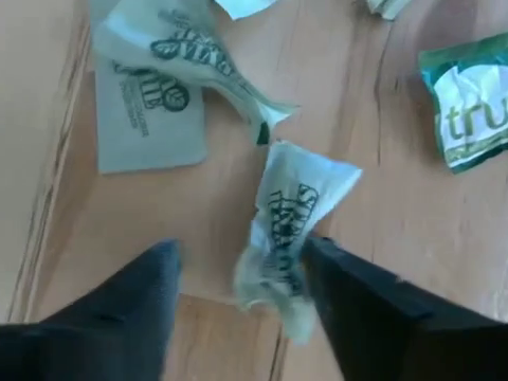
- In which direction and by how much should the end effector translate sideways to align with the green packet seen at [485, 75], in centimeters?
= 6.7 right
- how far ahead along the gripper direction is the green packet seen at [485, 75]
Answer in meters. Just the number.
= 0.007
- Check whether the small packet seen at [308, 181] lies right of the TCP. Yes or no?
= yes
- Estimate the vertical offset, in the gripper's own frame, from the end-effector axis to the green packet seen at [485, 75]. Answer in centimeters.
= 5.3 up
